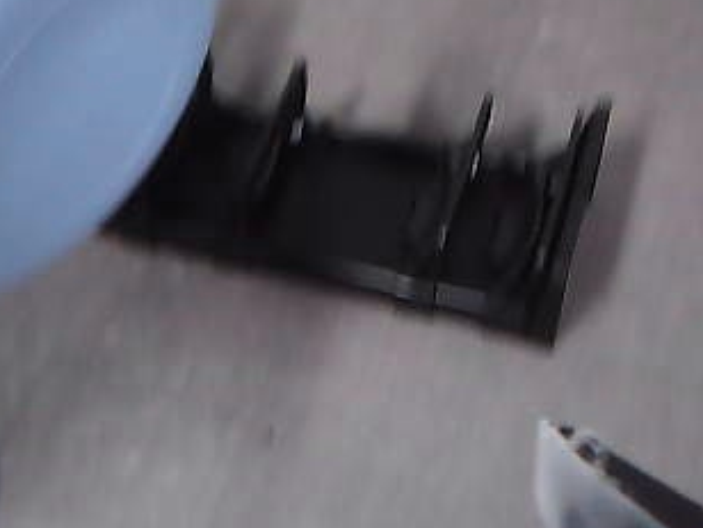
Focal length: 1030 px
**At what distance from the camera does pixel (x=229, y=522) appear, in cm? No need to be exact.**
53

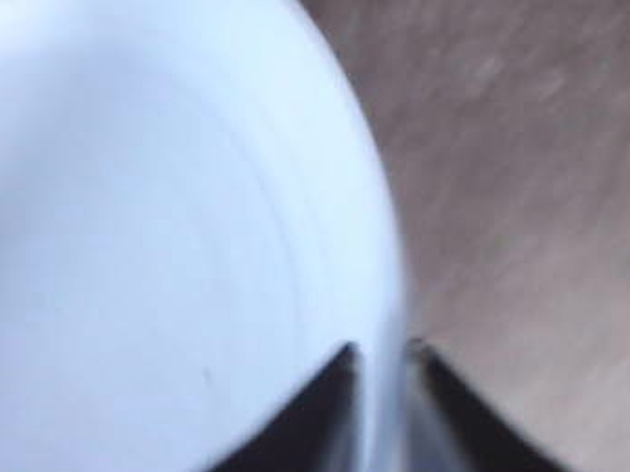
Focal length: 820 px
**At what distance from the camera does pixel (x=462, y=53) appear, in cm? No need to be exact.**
30

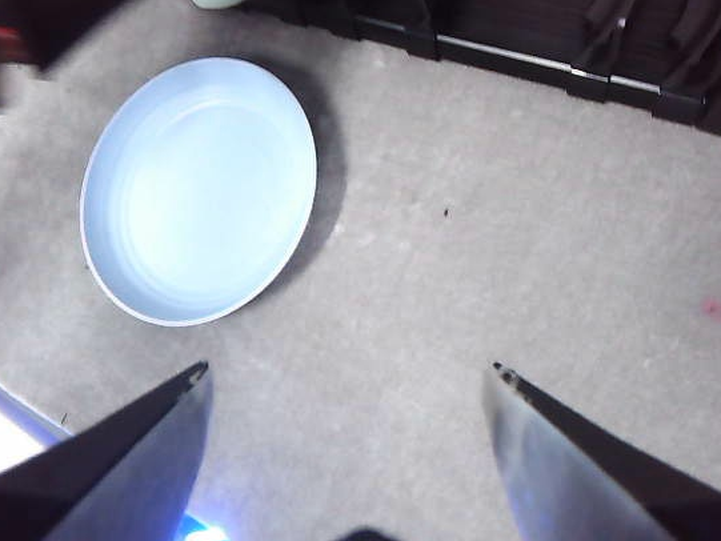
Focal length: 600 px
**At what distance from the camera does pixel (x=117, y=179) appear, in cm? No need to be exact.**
48

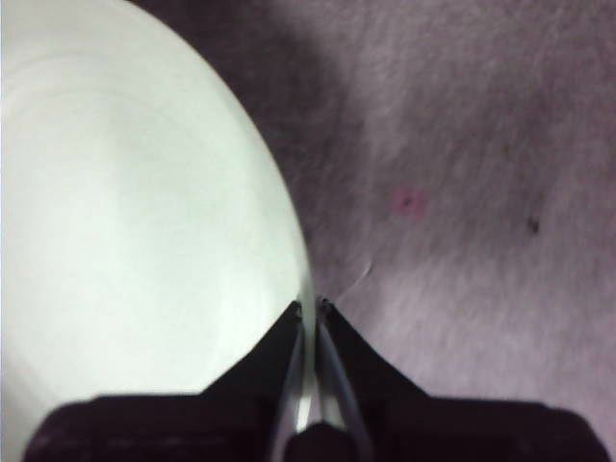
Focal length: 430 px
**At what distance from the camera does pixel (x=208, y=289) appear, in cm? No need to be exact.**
16

